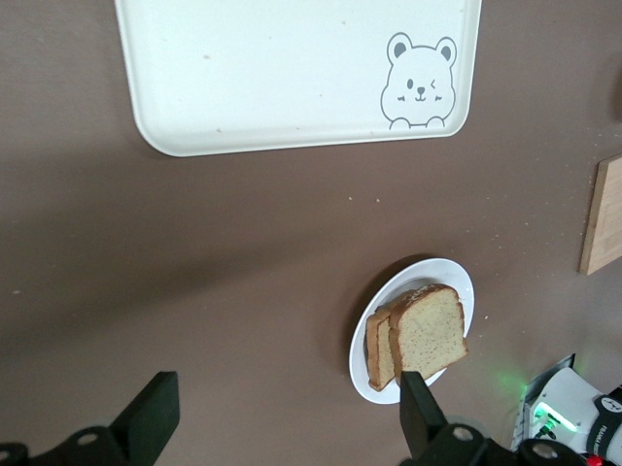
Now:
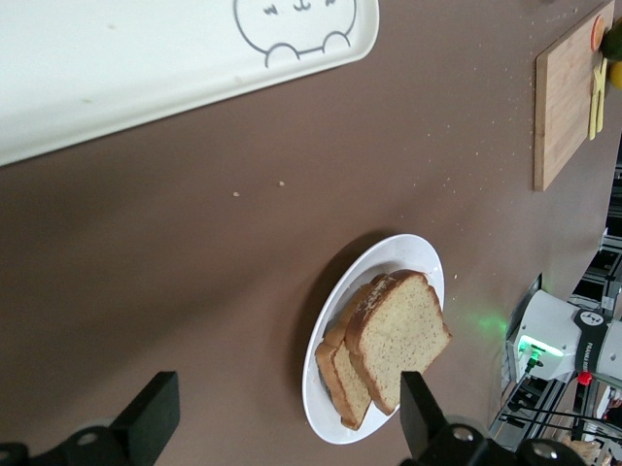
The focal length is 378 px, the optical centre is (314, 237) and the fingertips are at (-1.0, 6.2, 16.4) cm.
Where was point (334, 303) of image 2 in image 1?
[387, 292]
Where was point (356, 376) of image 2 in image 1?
[389, 350]
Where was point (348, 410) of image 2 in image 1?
[377, 372]
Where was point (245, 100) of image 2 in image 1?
[373, 146]
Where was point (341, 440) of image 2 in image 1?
[365, 394]
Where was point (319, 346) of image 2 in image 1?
[370, 315]
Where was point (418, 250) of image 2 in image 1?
[458, 277]
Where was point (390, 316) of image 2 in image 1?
[425, 311]
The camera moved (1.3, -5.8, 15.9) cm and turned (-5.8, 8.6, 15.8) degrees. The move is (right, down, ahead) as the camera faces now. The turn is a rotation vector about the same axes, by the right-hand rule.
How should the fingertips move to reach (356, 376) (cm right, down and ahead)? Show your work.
In image 1: (389, 350)
Lens distortion: small
With the camera's turn undone = (389, 350) rotated by (5.8, -8.6, -15.8) degrees = (352, 292)
Shift in y = 292 − 376 = -84 px
Pixels from centre = 292 − 237 = 55 px
Depth = (focal length × move down − pixels from centre × move ahead) ÷ shift = (378 × (-5.8) − 55 × 15.9) ÷ (-84) = (-2192.4 − 874.5) ÷ (-84) = -3066.9 ÷ (-84) = 36.5 cm
Right of the camera = (x − centre x) × depth ÷ focal length = (356 − 314) × 36.5 ÷ 378 = 4.1 cm
Down from the camera = (y − centre y) × depth ÷ focal length = (376 − 237) × 36.5 ÷ 378 = 13.4 cm
Offset = (right, down, depth) − fingertips = (4.1, 13.4, 36.5) − (-1.0, 6.2, 16.4) = (5.1, 7.2, 20.1) cm
If I closed now, would that point be between the fingertips? no
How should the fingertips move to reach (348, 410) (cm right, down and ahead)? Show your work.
In image 1: (377, 372)
Lens distortion: small
With the camera's turn undone = (377, 372) rotated by (5.8, -8.6, -15.8) degrees = (347, 315)
Shift in y = 315 − 410 = -95 px
Pixels from centre = 315 − 237 = 78 px
Depth = (focal length × move down − pixels from centre × move ahead) ÷ shift = (378 × (-5.8) − 78 × 15.9) ÷ (-95) = (-2192.4 − 1240.2) ÷ (-95) = -3432.6 ÷ (-95) = 36.1 cm
Right of the camera ≈ 3.3 cm
Down from the camera ≈ 16.7 cm
Offset = (right, down, depth) − fingertips = (3.3, 16.7, 36.1) − (-1.0, 6.2, 16.4) = (4.3, 10.5, 19.7) cm
If I closed now, would that point be between the fingertips? no
